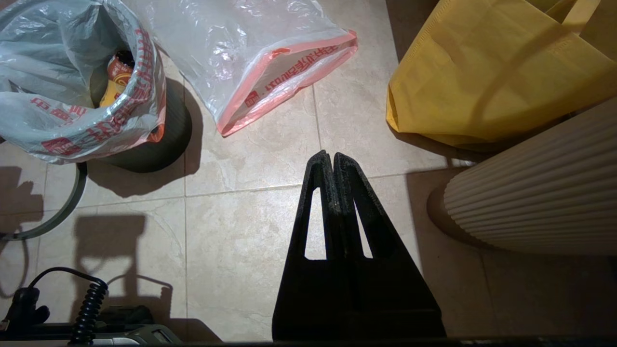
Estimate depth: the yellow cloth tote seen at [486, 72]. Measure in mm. That's 456 mm.
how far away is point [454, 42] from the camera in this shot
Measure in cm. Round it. Depth: 47 cm.
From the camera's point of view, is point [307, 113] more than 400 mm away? Yes
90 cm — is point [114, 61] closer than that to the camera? Yes
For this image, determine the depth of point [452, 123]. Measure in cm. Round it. Looks like 56 cm.
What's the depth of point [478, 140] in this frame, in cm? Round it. About 60 cm from the camera.
